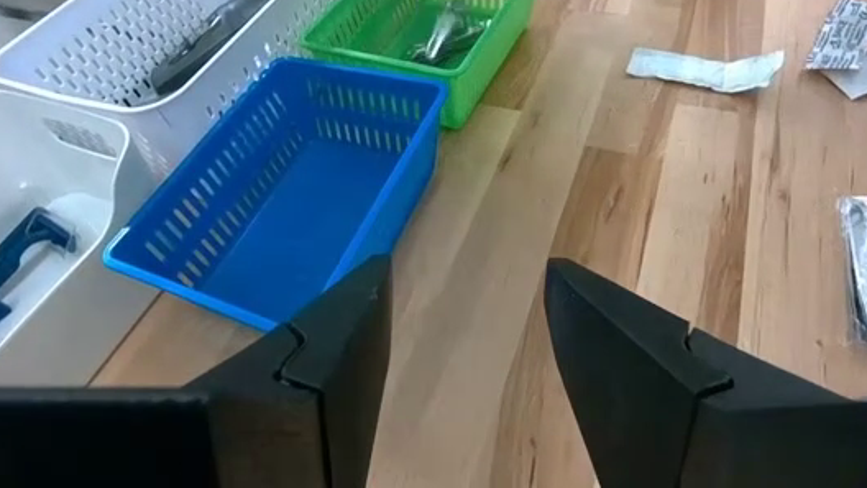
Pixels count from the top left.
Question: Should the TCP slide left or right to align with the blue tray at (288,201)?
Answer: Pretty sure it's left.

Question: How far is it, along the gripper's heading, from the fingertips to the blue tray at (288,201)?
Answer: About 197 millimetres.

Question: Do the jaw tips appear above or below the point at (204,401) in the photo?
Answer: In the photo, the jaw tips are above the point at (204,401).

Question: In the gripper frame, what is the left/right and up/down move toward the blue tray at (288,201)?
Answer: Move the gripper 90 millimetres left and 54 millimetres down.

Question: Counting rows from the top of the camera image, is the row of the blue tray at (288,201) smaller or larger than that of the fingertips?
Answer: The row number is smaller for the blue tray at (288,201).

